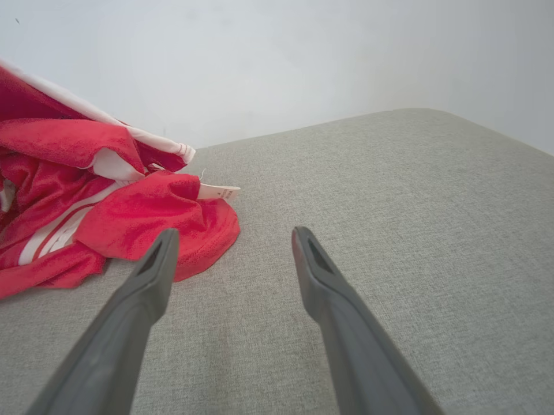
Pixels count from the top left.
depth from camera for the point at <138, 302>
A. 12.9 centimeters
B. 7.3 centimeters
B
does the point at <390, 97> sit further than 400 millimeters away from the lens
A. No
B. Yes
B
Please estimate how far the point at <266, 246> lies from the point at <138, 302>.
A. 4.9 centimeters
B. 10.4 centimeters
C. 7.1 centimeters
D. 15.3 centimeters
D
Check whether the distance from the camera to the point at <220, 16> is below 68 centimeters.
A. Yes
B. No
A
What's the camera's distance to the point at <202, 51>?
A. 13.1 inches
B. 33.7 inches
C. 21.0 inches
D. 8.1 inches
C
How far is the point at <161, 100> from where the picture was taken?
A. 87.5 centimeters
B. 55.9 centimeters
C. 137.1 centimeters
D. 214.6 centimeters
B
